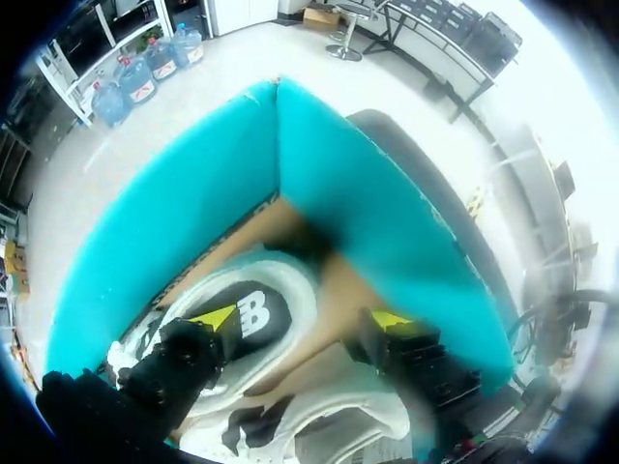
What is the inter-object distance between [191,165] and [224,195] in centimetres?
5.1

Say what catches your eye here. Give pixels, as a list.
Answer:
- white shoe [237,314]

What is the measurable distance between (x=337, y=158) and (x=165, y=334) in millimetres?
116

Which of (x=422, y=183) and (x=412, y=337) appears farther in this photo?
(x=422, y=183)

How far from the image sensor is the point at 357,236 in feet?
0.507

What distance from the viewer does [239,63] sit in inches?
19.48

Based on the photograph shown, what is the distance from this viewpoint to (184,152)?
0.250ft

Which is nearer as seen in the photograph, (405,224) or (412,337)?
(412,337)

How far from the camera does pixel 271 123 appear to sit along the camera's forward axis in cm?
10.9

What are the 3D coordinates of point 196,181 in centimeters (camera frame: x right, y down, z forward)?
(-5.9, -2.9, 10.0)

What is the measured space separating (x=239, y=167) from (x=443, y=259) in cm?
13.2

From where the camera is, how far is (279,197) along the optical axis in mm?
221

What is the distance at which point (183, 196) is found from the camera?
10.1 centimetres

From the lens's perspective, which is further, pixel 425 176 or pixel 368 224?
pixel 425 176

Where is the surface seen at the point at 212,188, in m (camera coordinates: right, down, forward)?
(-0.058, -0.029, 0.119)

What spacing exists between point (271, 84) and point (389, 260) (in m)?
0.136

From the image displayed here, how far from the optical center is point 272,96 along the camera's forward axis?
3.47 inches

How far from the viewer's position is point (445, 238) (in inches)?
3.07
